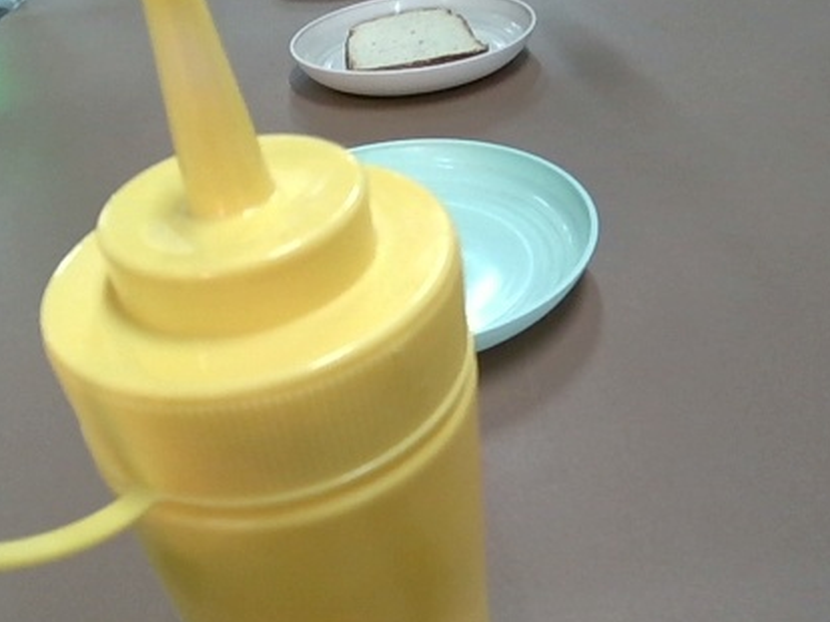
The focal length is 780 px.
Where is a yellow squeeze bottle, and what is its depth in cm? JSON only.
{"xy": [259, 342], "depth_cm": 9.4}
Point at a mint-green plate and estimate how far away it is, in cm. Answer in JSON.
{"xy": [522, 213], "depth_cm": 40.7}
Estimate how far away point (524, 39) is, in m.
0.582
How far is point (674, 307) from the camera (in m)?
0.354
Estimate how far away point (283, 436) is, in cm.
9.5
